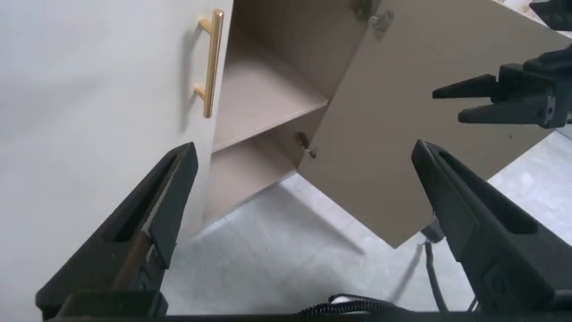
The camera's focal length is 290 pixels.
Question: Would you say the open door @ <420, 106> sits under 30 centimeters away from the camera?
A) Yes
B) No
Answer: B

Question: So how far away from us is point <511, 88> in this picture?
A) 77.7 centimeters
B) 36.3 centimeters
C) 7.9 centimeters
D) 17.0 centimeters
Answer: B

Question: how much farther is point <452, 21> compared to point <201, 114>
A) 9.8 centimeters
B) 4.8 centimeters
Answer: A

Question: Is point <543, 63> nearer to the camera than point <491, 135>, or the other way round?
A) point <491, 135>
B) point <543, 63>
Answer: B

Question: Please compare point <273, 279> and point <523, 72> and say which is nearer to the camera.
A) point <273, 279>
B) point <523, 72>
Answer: B

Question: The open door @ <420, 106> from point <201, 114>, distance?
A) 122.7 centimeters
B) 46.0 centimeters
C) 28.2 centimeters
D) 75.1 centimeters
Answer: B

